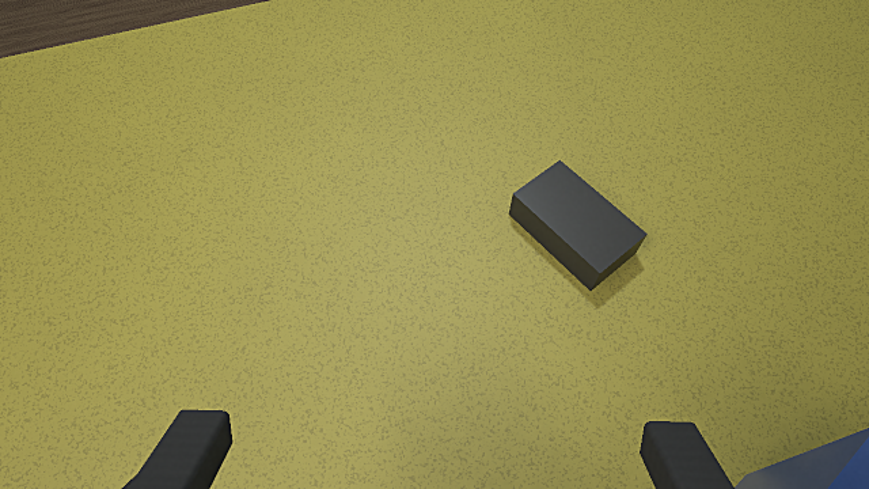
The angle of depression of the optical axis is 60°.
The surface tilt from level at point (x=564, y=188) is 0°.
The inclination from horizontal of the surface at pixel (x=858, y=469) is 0°.
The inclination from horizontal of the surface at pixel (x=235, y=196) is 0°.
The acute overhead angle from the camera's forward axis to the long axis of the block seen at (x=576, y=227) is 40°.
